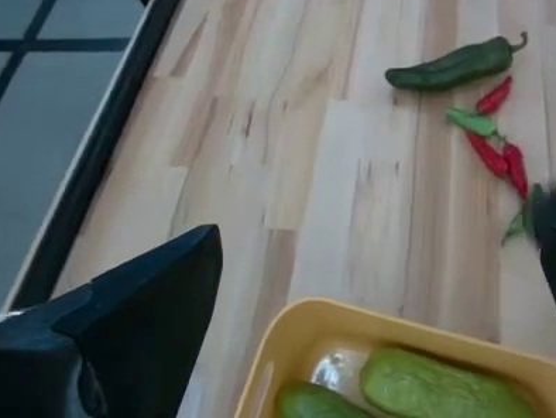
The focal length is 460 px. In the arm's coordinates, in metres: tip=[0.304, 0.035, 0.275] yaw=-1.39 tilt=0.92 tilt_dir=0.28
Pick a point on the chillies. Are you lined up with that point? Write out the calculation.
Chillies: pixel (486, 153)
Spot straight below the gripper: (402, 382)
Error right in the picture ~ 0.090 m
Error up in the picture ~ 0.197 m
Picture right, in the arm's axes = (cos(yaw), sin(yaw)) = (cos(-1.39), sin(-1.39)) = (0.180, -0.984)
Picture up, in the arm's axes = (-sin(yaw), cos(yaw)) = (0.984, 0.180)
Move = error right * picture right + error up * picture up = 0.090 * (0.180, -0.984) + 0.197 * (0.984, 0.180) = (0.210, -0.053) m
New position = tip + move = (0.304, 0.035) + (0.210, -0.053) = (0.514, -0.018) m
Distance to move = sqrt(0.210**2 + (-0.053)**2) = 0.217 m
Lined up (within 0.02 m)? 0.217 >= 0.02, so no
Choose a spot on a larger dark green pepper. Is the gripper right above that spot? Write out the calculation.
Larger dark green pepper: pixel (452, 65)
Spot straight below the gripper: (402, 382)
Error right in the picture ~ 0.069 m
Error up in the picture ~ 0.287 m
Picture right, in the arm's axes = (cos(yaw), sin(yaw)) = (cos(-1.39), sin(-1.39)) = (0.180, -0.984)
Picture up, in the arm's axes = (-sin(yaw), cos(yaw)) = (0.984, 0.180)
Move = error right * picture right + error up * picture up = 0.069 * (0.180, -0.984) + 0.287 * (0.984, 0.180) = (0.295, -0.016) m
New position = tip + move = (0.304, 0.035) + (0.295, -0.016) = (0.599, 0.019) m
Distance to move = sqrt(0.295**2 + (-0.016)**2) = 0.295 m
Lined up (within 0.02 m)? 0.295 >= 0.02, so no
